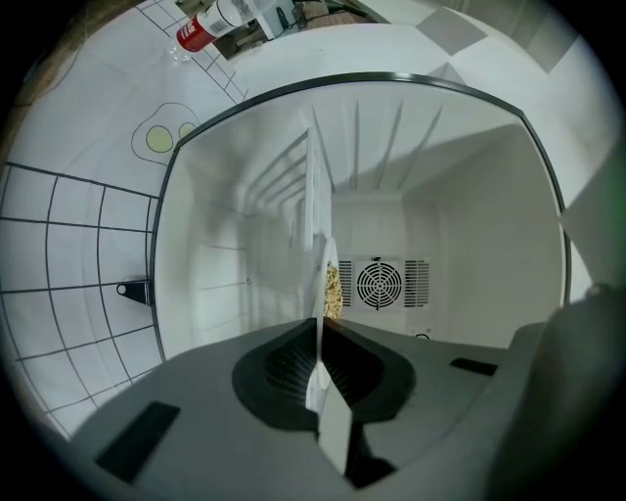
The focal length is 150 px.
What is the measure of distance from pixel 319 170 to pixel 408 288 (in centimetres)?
24.2

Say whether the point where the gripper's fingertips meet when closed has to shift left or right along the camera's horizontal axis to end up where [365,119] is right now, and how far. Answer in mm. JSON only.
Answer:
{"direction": "right", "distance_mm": 40}

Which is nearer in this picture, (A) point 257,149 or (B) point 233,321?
(A) point 257,149

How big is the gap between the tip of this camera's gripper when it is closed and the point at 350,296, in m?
0.161

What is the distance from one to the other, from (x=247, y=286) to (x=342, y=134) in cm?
28.4

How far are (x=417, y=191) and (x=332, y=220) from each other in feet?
0.553

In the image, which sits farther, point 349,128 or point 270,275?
point 270,275

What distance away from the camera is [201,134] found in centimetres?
12.0

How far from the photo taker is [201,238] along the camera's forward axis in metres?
0.174

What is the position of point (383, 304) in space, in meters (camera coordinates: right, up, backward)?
(0.124, -0.101, -0.242)

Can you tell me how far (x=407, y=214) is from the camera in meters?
0.245

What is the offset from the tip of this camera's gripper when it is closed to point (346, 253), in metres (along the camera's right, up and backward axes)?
(0.050, 0.044, -0.155)

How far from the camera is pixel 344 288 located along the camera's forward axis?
0.853 feet

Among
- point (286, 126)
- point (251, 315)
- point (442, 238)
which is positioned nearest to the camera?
point (286, 126)

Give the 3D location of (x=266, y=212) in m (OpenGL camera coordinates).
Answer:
(-0.101, 0.075, -0.296)

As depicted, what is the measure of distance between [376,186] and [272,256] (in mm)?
235

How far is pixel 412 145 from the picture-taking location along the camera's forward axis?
131 mm

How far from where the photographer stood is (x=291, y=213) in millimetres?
292

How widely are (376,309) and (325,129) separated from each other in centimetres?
27.9

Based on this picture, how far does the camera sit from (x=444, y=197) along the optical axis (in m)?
0.198

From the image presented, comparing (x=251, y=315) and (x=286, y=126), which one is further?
(x=251, y=315)

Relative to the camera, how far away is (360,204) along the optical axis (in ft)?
0.865

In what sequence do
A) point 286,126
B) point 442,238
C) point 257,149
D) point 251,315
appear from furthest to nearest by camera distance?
1. point 251,315
2. point 442,238
3. point 257,149
4. point 286,126

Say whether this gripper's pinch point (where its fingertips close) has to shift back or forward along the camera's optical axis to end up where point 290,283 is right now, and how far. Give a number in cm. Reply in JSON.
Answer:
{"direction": "forward", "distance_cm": 17.5}

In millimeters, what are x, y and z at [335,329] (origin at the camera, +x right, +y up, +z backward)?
(13, -53, -89)

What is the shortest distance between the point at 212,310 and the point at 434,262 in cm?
38.2

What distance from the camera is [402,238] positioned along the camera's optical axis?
24.5 cm
